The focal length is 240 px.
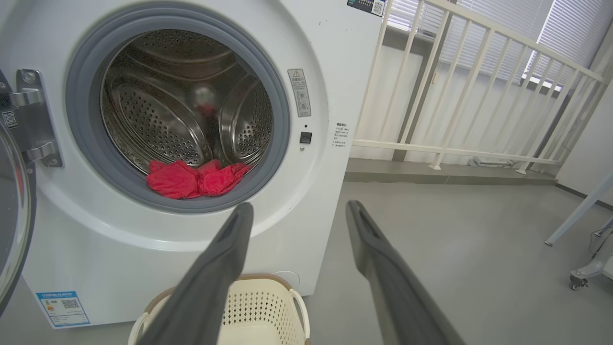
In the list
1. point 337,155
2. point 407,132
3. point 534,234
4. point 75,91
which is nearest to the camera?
point 75,91

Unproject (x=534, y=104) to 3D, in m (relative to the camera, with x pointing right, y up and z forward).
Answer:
(1.663, 0.445, 1.629)

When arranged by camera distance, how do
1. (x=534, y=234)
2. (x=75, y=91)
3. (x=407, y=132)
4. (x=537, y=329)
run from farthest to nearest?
(x=407, y=132) > (x=534, y=234) > (x=537, y=329) > (x=75, y=91)

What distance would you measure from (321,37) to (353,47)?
0.191 ft

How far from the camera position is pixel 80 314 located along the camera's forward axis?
16.91 inches

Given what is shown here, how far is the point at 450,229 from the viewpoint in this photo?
3.401 feet

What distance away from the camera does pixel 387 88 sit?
1.40 meters

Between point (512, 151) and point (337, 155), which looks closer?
point (337, 155)

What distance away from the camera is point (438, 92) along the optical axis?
56.74 inches

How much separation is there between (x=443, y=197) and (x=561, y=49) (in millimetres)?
1620

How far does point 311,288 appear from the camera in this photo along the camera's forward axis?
23.59 inches

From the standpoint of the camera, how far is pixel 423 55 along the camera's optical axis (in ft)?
4.44

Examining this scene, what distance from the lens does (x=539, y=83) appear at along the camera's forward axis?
5.025 ft

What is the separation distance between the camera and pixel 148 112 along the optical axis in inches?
24.21

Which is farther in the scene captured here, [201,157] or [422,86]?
[422,86]

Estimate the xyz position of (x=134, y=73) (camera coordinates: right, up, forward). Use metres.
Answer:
(-0.414, 0.222, 0.548)

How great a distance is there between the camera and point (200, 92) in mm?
657

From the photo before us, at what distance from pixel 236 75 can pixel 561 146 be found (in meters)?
2.65

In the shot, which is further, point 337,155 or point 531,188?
point 531,188

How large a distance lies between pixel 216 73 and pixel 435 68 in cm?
127.6

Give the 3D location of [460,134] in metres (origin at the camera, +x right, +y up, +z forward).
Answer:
(1.094, 0.222, 1.633)

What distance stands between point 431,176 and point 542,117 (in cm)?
109.3

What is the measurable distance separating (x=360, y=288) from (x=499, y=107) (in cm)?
166.4
